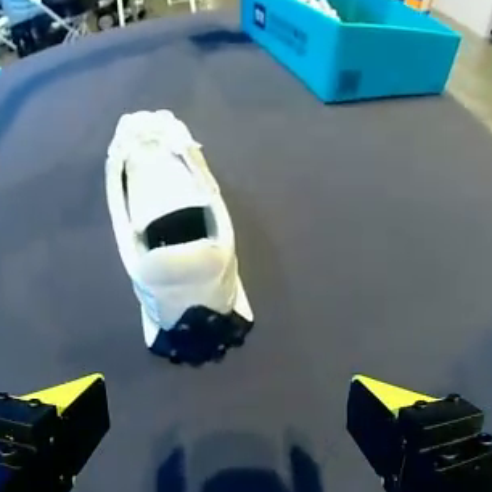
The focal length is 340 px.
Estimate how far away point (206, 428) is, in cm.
24.7
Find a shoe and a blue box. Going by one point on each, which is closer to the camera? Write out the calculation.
Shoe: pixel (169, 216), depth ≈ 26.2 cm
Blue box: pixel (388, 49), depth ≈ 40.8 cm
Compare the depths: 26.2 < 40.8
Answer: shoe
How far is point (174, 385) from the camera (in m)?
0.267
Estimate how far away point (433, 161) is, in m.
0.414
